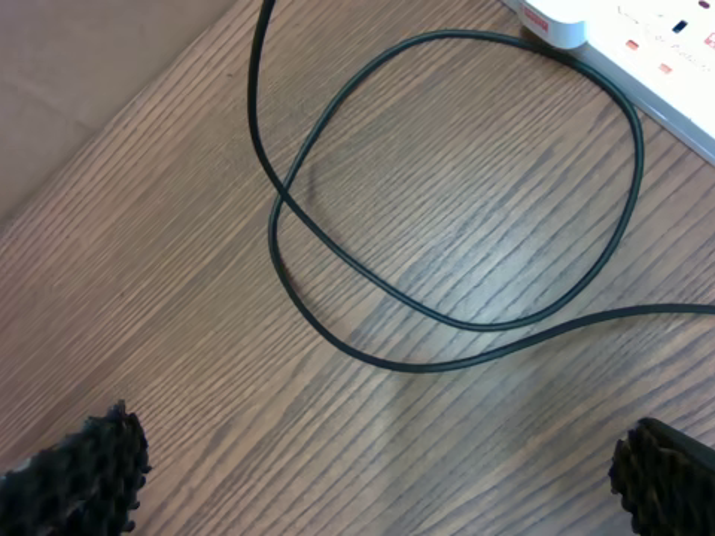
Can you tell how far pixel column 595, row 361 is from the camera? 25.0 centimeters
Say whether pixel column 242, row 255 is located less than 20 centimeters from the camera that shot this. no
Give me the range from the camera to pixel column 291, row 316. 31.6 centimeters
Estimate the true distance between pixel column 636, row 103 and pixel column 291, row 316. 24.3 centimeters
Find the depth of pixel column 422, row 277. 29.1 centimeters
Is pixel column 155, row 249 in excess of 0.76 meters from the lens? no
